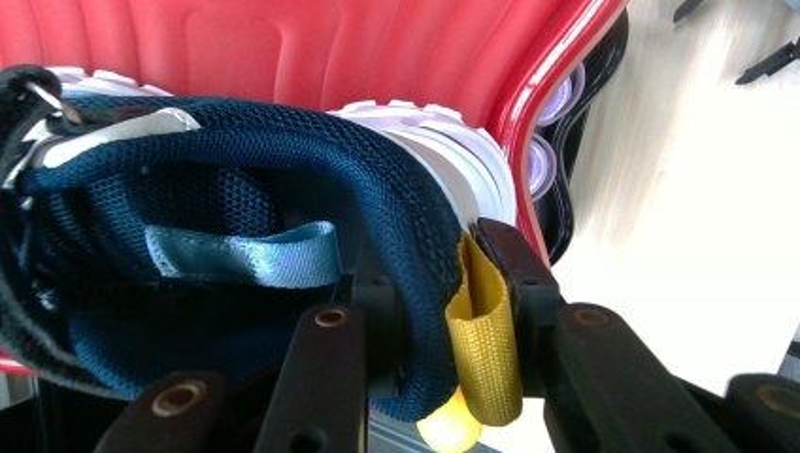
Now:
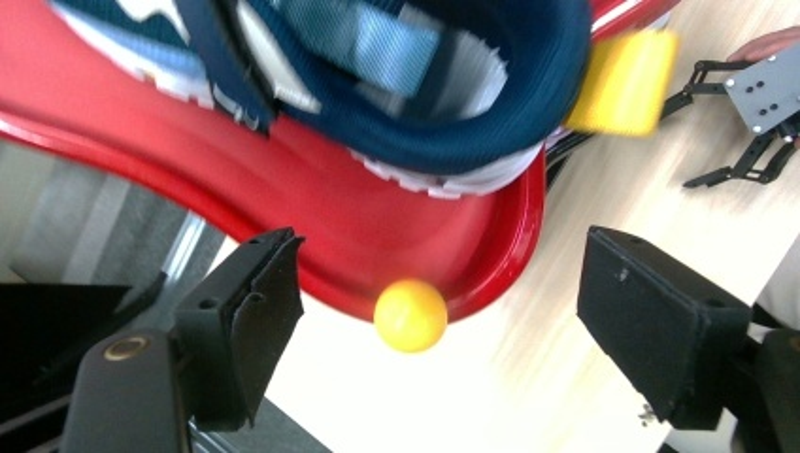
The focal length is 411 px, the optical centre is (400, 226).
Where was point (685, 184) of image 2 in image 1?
[739, 80]
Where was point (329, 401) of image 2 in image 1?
hidden
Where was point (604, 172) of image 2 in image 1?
[637, 97]
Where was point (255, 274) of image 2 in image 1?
on the gripper
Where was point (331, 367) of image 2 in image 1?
hidden
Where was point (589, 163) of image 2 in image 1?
[618, 91]
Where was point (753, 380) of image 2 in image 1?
on the gripper
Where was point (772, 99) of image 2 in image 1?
out of view
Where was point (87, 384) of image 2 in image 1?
on the gripper
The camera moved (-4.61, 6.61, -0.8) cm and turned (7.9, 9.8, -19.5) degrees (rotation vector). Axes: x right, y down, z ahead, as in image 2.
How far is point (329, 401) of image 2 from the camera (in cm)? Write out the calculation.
Match in image 1: hidden, so can't triangulate
Depth by eye ≈ 54.6 cm
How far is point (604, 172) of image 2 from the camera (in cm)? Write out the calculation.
Match in image 1: (637, 97)
Lens distortion: small
With the camera's turn undone = (637, 97) rotated by (-7.9, -9.8, 19.5) degrees = (565, 230)
Shift in y = 230 - 172 = 58 px
Pixels from centre = 230 - 226 = 4 px
Depth = (focal length × move down - pixels from centre × move ahead) / shift = (411 × 6.61 - 4 × (-0.8)) / 58 = (2716.71 - (-3.2)) / 58 = 2719.91 / 58 = 46.9 cm
